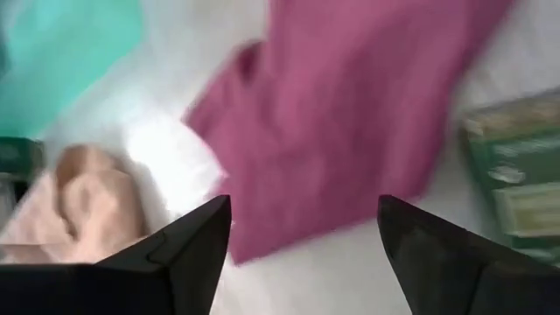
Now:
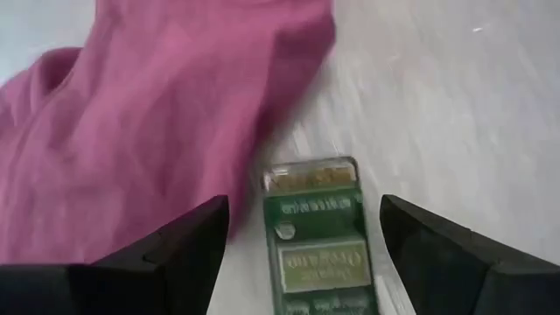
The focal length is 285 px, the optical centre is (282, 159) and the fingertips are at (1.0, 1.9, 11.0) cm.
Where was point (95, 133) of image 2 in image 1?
[296, 108]
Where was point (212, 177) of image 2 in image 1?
[405, 134]
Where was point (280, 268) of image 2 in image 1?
[508, 213]
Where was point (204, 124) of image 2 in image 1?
[395, 81]
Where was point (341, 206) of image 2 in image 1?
out of view
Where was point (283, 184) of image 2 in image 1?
[499, 127]
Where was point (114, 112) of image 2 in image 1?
[308, 87]
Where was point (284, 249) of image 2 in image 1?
[510, 196]
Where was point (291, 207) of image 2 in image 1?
[512, 148]
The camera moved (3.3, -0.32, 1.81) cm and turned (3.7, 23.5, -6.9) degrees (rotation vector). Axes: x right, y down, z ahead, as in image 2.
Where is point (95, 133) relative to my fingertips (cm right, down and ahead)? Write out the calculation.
In image 1: (296, 108)
Lens distortion: small
Corrected for the turn = (296, 108) rotated by (-3.7, -23.5, 6.9) degrees = (181, 119)
Shift in x = 181 - 95 = 86 px
Pixels from centre = 181 - 282 = -101 px
Depth = (focal length * move right - pixels from centre * move ahead) / shift = (285 * 3.3 - (-101) * 1.81) / 86 = (940.5 - (-182.81)) / 86 = 1123.31 / 86 = 13.1 cm
Right of the camera = (x - centre x) * depth / focal length = (95 - 282) * 13.1 / 285 = -8.6 cm
Down from the camera = (y - centre y) * depth / focal length = (133 - 159) * 13.1 / 285 = -1.2 cm
From the fingertips = (right, down, depth) - fingertips = (-8.6, -1.2, 13.1) - (1.0, 1.9, 11.0) = (-9.6, -3.1, 2.1) cm
Between the fingers? no
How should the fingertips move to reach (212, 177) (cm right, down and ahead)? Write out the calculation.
In image 1: (405, 134)
Lens distortion: small
Corrected for the turn = (405, 134) rotated by (-3.7, -23.5, 6.9) degrees = (282, 161)
Shift in x = 282 - 212 = 70 px
Pixels from centre = 282 - 282 = 0 px
Depth = (focal length * move right - pixels from centre * move ahead) / shift = (285 * 3.3 - 0 * 1.81) / 70 = (940.5 - 0) / 70 = 940.5 / 70 = 13.4 cm
Right of the camera = (x - centre x) * depth / focal length = (212 - 282) * 13.4 / 285 = -3.3 cm
Down from the camera = (y - centre y) * depth / focal length = (177 - 159) * 13.4 / 285 = 0.8 cm
From the fingertips = (right, down, depth) - fingertips = (-3.3, 0.8, 13.4) - (1.0, 1.9, 11.0) = (-4.3, -1.1, 2.4) cm
Between the fingers? no
